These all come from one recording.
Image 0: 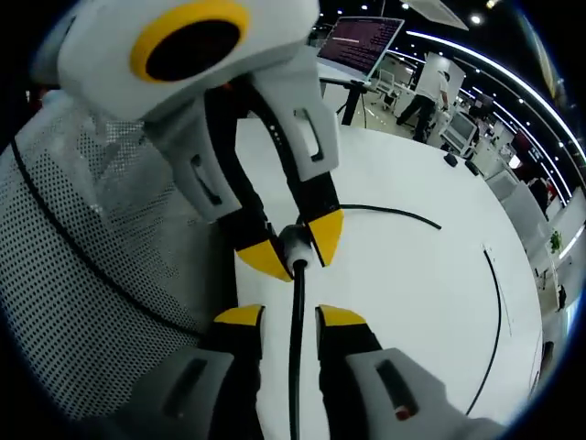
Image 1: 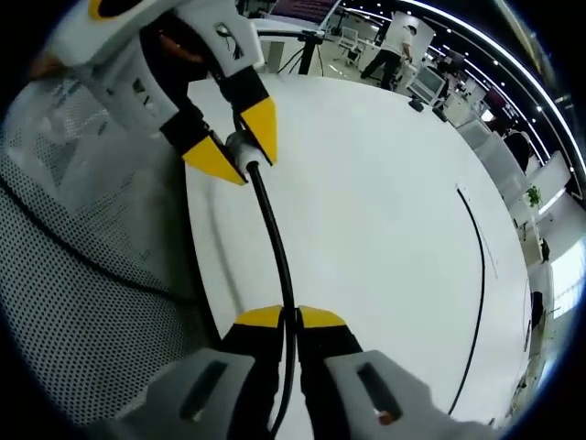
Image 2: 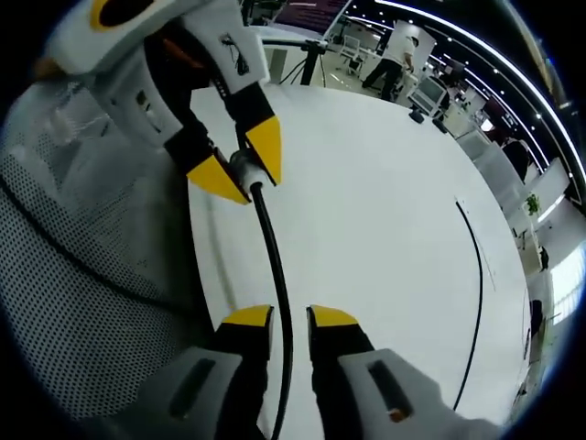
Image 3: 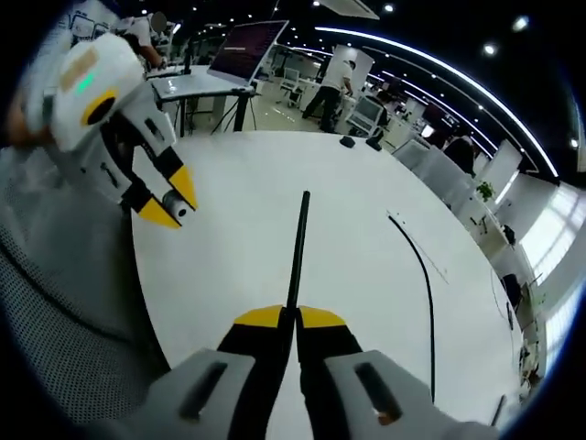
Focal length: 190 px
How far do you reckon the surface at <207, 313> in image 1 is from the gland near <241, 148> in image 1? Around 151 mm.
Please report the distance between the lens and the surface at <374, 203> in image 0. Around 316 mm.
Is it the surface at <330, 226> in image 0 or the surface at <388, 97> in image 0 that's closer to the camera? The surface at <330, 226> in image 0.
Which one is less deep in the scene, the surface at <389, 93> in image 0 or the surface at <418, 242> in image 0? The surface at <418, 242> in image 0.
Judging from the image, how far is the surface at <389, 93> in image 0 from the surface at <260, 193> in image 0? Around 4722 mm.
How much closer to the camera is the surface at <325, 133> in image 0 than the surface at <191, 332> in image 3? 101 mm.
